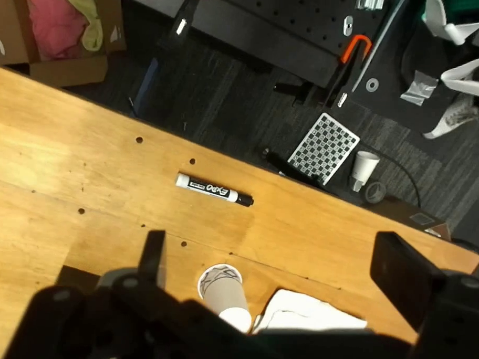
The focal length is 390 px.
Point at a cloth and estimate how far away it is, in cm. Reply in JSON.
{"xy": [60, 22], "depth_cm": 111.9}
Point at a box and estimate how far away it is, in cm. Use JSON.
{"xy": [407, 213], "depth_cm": 145.2}
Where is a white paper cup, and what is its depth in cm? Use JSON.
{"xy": [220, 280], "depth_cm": 58.2}
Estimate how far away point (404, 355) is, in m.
0.088
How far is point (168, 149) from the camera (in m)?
0.536
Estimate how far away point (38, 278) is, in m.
0.575
